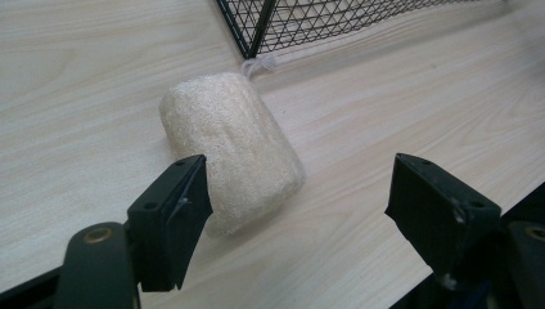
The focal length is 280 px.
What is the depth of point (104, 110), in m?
0.18
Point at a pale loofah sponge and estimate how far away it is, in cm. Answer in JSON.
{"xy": [220, 125], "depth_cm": 14.0}
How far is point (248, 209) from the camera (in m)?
0.13
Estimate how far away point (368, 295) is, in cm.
19.7
